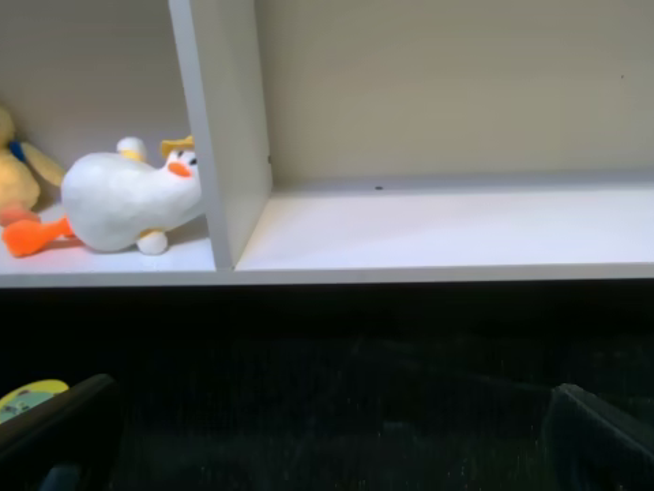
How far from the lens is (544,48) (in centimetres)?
42.0

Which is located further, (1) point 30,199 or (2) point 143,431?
(1) point 30,199

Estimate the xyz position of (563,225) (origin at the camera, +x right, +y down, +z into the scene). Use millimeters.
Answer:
(195, -16, 361)

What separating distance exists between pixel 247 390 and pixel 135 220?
0.150 metres

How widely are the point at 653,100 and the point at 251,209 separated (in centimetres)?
41.3

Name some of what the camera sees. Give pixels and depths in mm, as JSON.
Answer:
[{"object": "white duck plush", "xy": [124, 198], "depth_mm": 327}, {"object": "black mat", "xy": [350, 362], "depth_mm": 336}]

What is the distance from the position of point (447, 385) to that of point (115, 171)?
0.942ft

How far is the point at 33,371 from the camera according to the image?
357mm

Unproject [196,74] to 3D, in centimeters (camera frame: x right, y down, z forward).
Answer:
(-8.0, -10.5, 27.4)

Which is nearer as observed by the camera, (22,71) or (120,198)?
(120,198)

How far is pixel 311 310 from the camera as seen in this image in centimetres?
38.5

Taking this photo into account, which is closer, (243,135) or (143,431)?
(143,431)

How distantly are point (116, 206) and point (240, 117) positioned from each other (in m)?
0.115

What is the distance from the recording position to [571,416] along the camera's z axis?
85 millimetres

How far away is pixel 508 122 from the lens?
1.479 feet

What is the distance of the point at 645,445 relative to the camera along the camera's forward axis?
6.6 cm

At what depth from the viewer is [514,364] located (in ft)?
1.057

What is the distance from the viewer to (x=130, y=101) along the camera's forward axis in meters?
0.447
